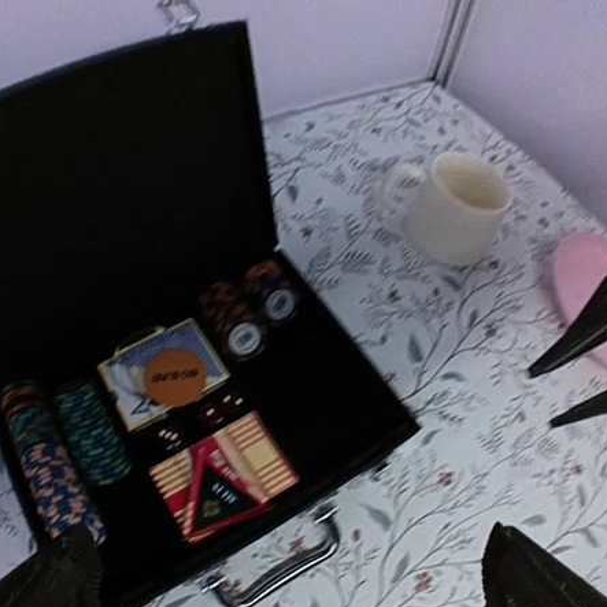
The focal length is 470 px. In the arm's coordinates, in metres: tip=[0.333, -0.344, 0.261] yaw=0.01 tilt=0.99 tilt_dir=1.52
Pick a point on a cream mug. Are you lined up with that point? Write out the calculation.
Cream mug: pixel (454, 215)
Going straight down, the gripper lands at: (259, 572)
Gap right in the picture ≈ 0.175 m
Gap up in the picture ≈ 0.302 m
Picture right, in the arm's axes = (cos(yaw), sin(yaw)) = (cos(0.01), sin(0.01)) = (1.000, 0.010)
Picture up, in the arm's axes = (-sin(yaw), cos(yaw)) = (-0.010, 1.000)
Move = gap right × picture right + gap up × picture up = 0.175 × (1.000, 0.010) + 0.302 × (-0.010, 1.000) = (0.172, 0.304) m
Target = tip + move = (0.333, -0.344) + (0.172, 0.304) = (0.505, -0.040) m
Length of the move = √(0.172² + 0.304²) = 0.349 m
Lined up (within 0.02 m)? 0.349 ≥ 0.02, so no
